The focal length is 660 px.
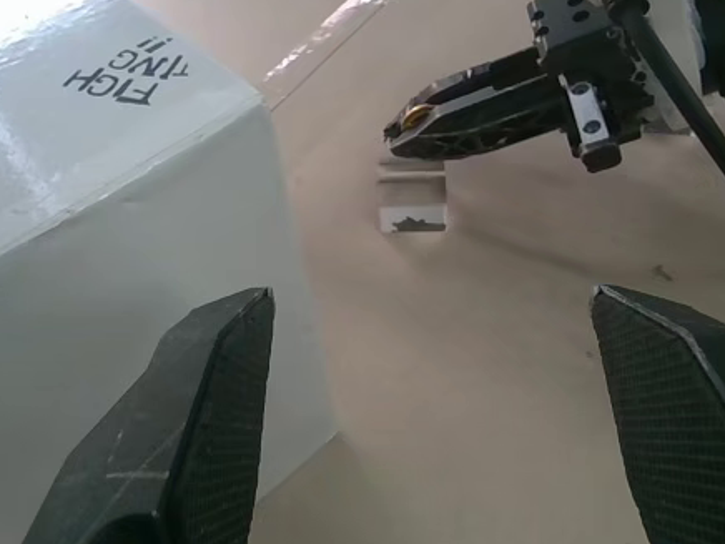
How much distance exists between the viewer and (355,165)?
30.2cm

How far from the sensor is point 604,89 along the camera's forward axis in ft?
0.772

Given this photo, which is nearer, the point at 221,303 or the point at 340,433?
the point at 221,303

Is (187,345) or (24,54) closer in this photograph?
(187,345)

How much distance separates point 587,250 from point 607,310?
175 mm

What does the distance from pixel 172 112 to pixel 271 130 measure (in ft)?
0.058

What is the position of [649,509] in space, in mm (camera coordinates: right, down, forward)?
(37, 31, 85)

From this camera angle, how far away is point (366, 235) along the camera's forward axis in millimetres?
277

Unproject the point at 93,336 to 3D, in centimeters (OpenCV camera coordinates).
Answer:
(-4.8, 1.1, 11.7)

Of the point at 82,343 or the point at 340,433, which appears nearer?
the point at 82,343

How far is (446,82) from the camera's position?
0.274m

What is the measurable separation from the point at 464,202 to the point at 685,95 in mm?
106

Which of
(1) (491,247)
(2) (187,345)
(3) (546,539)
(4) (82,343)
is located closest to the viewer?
(2) (187,345)

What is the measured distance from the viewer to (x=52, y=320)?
109 millimetres

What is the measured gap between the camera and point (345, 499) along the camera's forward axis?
0.684ft

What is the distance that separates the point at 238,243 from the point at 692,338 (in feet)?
0.277

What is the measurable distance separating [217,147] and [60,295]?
0.036 metres

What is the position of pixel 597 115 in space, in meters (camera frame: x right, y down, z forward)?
(0.080, -0.053, 0.222)

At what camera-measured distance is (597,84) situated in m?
0.234

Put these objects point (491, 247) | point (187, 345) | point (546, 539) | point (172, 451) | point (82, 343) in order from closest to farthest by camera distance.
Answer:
point (172, 451) → point (187, 345) → point (82, 343) → point (546, 539) → point (491, 247)

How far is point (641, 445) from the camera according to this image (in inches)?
3.42

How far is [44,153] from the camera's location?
4.31 inches
